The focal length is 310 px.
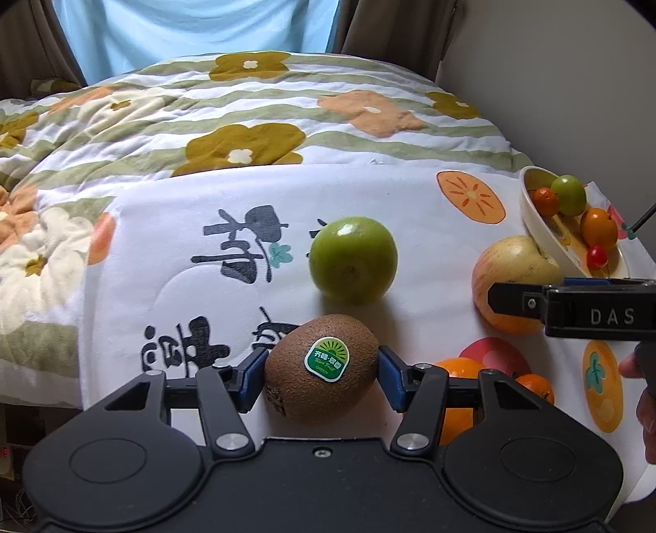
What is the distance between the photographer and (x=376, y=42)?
1.033m

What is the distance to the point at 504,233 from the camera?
25.8 centimetres

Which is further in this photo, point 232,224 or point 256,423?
point 232,224

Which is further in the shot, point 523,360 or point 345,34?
point 345,34

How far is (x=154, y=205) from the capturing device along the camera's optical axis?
0.690 ft

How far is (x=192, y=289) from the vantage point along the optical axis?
0.587 feet

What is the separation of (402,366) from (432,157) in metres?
0.664

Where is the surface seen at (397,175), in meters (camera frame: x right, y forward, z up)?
(0.072, 0.275, 0.105)

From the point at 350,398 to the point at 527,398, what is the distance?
0.237 feet

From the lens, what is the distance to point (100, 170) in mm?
491

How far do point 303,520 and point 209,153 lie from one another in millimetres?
621

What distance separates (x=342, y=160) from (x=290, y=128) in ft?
0.514

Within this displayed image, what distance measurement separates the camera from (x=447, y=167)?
62.2 centimetres

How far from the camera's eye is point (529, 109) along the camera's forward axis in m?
0.774

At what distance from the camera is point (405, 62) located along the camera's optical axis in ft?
3.712

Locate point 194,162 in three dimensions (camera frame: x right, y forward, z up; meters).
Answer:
(-0.249, 0.526, 0.239)

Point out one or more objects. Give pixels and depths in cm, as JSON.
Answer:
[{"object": "green fruit", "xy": [352, 259], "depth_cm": 16.1}, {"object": "printed cloth", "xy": [172, 213], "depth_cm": 20.8}, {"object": "stickered kiwi", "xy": [321, 368], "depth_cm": 12.2}]

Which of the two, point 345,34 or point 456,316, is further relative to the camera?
point 345,34
